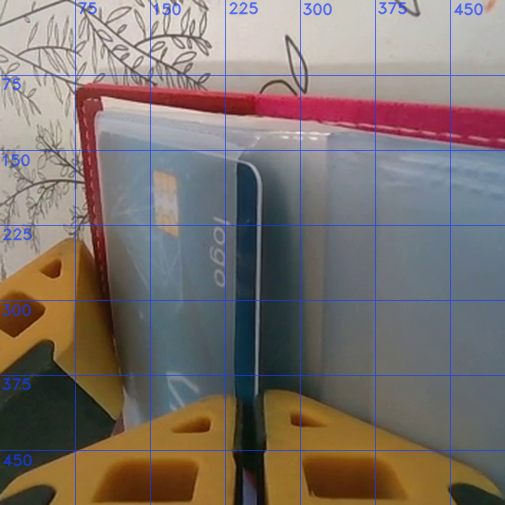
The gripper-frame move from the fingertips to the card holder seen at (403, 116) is 2.0 centimetres to the right, 5.1 centimetres up and 0.3 centimetres forward.
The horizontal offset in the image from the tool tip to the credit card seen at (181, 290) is 1.3 centimetres to the left.
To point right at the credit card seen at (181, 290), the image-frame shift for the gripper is up.
